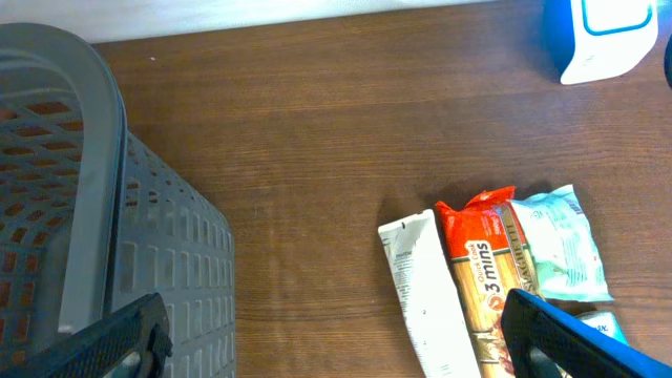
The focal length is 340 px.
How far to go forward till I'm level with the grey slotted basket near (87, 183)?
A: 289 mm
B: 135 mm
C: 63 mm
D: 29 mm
C: 63 mm
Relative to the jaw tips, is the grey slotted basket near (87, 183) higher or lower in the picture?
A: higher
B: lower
A: higher
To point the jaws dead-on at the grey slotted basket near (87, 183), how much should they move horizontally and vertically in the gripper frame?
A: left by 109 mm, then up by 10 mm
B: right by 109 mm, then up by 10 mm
A: left by 109 mm, then up by 10 mm
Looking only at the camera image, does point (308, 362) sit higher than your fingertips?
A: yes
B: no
B: no
